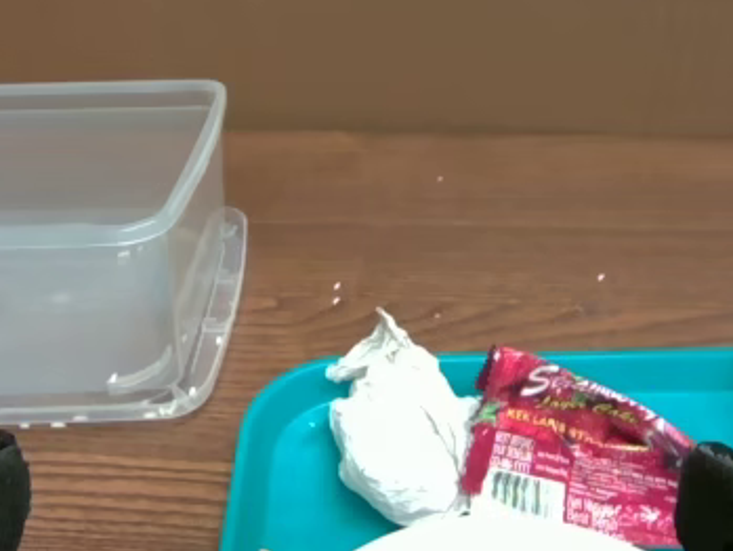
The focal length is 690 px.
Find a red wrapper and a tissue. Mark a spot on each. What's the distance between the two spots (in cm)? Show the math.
Red wrapper: at (574, 457), depth ≈ 26.4 cm
Tissue: at (402, 417), depth ≈ 27.1 cm
Difference across the image ≈ 6.8 cm
Depth difference = 27.1 - 26.4 = 0.7 cm
Straight-line distance = √(difference across the image² + depth difference²) = √(6.8² + 0.7²) = 6.8 cm
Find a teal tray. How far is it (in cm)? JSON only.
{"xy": [715, 390], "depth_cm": 32.7}
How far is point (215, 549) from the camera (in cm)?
26.5
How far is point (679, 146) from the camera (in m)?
0.578
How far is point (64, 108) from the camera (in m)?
0.420
